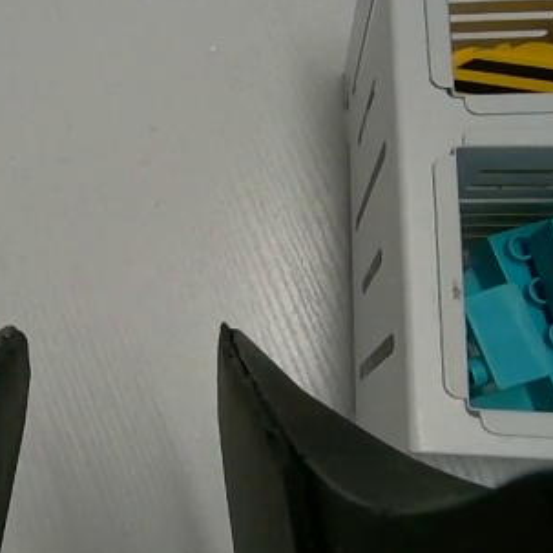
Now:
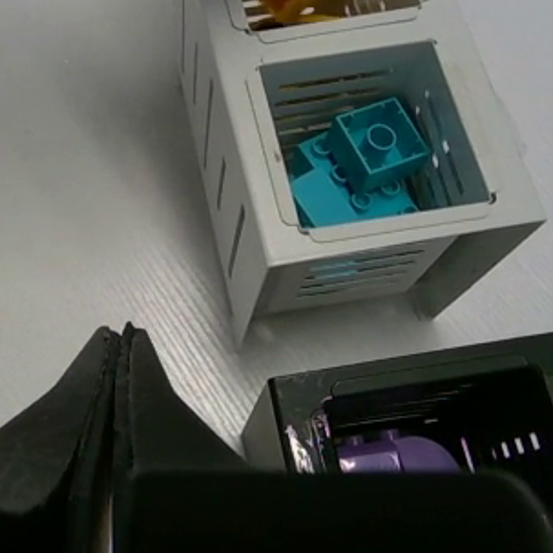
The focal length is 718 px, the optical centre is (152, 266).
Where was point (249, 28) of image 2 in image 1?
[453, 87]
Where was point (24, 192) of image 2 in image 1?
[136, 205]
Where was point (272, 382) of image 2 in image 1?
out of view
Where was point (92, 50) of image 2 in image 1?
[247, 38]
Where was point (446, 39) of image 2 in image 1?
out of view
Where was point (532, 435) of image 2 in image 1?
out of view
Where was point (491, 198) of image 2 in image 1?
out of view
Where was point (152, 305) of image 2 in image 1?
hidden
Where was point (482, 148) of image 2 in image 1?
out of view
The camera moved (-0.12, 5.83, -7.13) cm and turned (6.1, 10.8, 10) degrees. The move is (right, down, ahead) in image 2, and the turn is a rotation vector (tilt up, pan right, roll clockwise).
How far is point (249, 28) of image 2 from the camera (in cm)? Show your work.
Match in image 1: (453, 87)
Lens distortion: small
With the camera's turn undone = (453, 87) rotated by (-6.1, -10.8, -10) degrees = (274, 139)
Disparity in y = 139 - 28 = 111 px
Pixels from centre = 139 - 266 = -127 px
Depth = (focal length * move down - pixels from centre * move ahead) / disparity = (718 * 5.83 - (-127) * (-7.13)) / 111 = (4185.94 - 905.51) / 111 = 3280.43 / 111 = 29.6 cm
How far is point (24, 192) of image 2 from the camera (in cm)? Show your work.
Match in image 1: (136, 205)
Lens distortion: small
With the camera's turn undone = (136, 205) rotated by (-6.1, -10.8, -10) degrees = (-5, 297)
Disparity in y = 297 - 192 = 105 px
Pixels from centre = 297 - 266 = 31 px
Depth = (focal length * move down - pixels from centre * move ahead) / disparity = (718 * 5.83 - 31 * (-7.13)) / 105 = (4185.94 - (-221.03)) / 105 = 4406.97 / 105 = 42.0 cm
